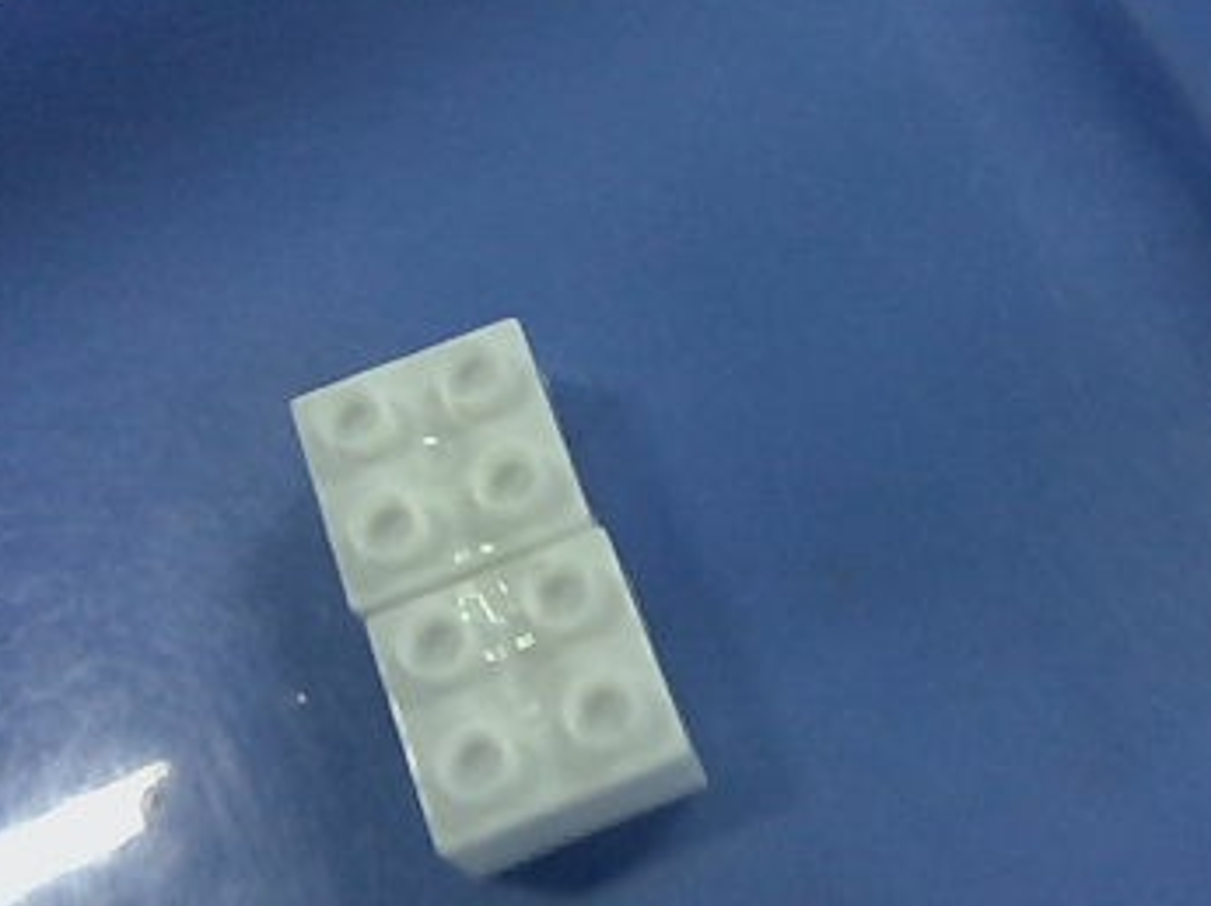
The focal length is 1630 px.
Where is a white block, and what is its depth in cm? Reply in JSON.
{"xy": [530, 701], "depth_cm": 19.6}
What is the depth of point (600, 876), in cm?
20.8
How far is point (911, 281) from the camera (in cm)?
23.8
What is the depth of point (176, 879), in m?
0.21
